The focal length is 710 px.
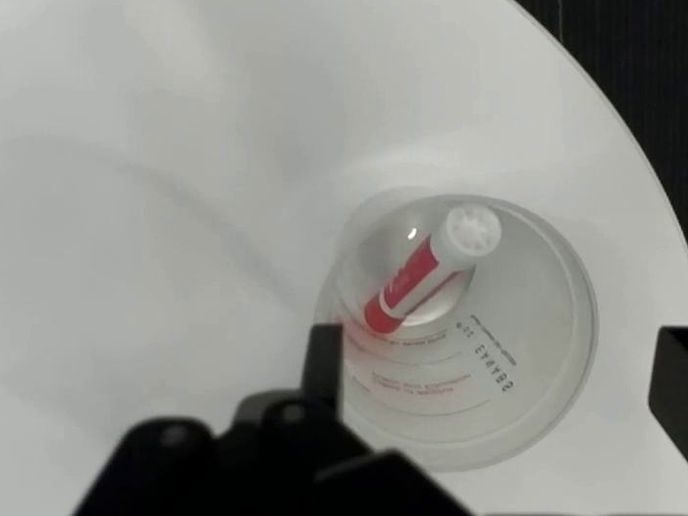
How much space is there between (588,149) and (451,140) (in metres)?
0.064

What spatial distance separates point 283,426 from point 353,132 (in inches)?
8.60

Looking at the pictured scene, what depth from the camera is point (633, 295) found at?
342 millimetres

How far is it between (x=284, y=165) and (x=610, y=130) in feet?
0.488

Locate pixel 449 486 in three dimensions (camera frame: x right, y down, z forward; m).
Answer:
(0.054, 0.118, 0.362)

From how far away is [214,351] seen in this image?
33.8 centimetres

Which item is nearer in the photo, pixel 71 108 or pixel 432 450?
pixel 432 450

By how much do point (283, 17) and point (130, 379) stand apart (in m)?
0.179

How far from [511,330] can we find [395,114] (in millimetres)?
108

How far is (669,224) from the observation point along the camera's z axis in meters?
0.335

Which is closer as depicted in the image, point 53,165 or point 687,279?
point 53,165

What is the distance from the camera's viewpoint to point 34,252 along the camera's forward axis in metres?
0.322

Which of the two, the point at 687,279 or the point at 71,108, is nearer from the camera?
the point at 71,108

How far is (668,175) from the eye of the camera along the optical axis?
1.087 metres

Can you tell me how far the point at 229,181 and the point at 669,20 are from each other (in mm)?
941

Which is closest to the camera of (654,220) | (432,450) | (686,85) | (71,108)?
(432,450)

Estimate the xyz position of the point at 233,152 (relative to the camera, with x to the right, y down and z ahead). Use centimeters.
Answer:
(-4.9, -4.6, 31.7)

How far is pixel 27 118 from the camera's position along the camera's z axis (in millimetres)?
308

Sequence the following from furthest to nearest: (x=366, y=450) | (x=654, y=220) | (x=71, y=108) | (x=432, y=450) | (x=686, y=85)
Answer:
(x=686, y=85) → (x=654, y=220) → (x=71, y=108) → (x=432, y=450) → (x=366, y=450)

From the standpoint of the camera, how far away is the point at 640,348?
349 mm

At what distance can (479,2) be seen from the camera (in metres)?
0.307

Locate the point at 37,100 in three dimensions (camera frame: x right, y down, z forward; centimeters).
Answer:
(-12.9, -6.6, 30.7)

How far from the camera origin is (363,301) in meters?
0.317
